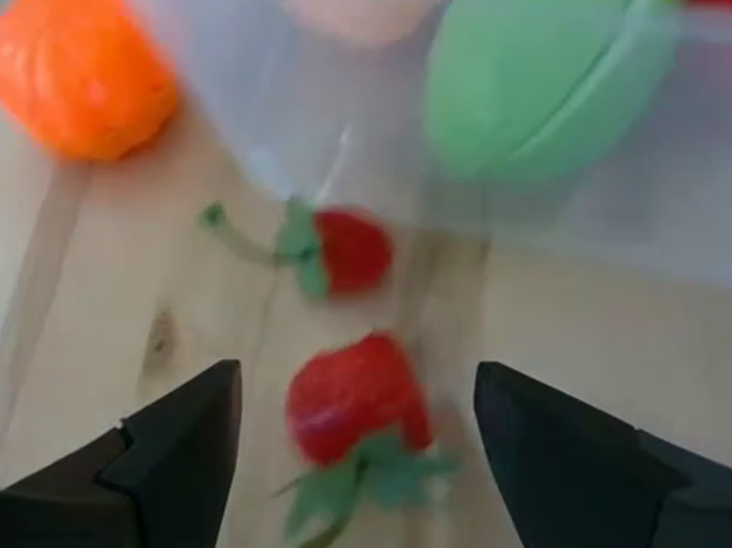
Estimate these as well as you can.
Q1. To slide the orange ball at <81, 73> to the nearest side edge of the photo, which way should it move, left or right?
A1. left

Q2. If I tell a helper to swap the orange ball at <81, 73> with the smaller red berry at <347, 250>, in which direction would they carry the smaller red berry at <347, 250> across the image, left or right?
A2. left

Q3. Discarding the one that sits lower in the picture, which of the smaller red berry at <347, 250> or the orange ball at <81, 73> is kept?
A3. the orange ball

